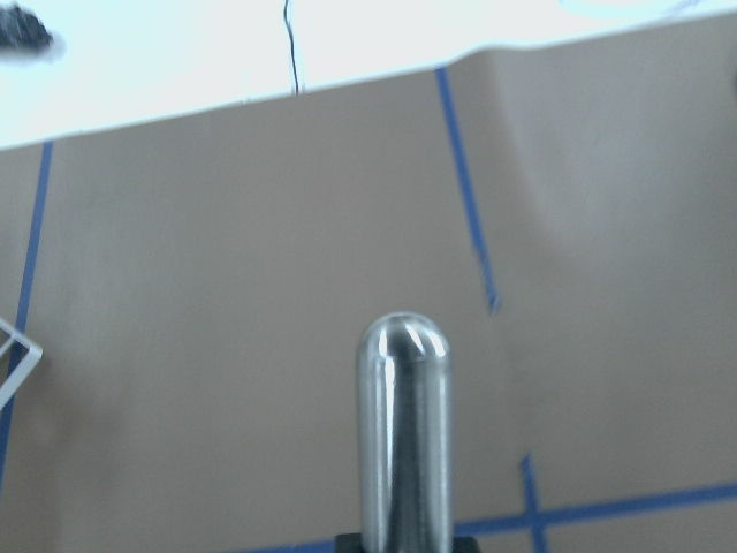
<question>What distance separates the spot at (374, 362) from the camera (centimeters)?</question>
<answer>about 12 cm</answer>
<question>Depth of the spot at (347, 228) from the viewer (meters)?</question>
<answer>about 0.48 m</answer>
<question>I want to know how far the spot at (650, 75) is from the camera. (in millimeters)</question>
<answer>about 511 mm</answer>
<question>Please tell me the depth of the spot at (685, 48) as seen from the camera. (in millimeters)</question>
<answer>about 518 mm</answer>
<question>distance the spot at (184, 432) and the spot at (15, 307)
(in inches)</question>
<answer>about 8 in</answer>
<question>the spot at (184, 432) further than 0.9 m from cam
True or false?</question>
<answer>false</answer>
